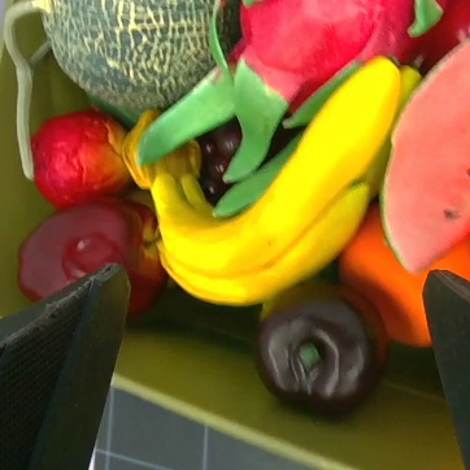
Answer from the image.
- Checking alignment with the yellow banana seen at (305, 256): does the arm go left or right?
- Right
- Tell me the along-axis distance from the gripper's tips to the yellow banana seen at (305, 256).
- ~5.1 centimetres
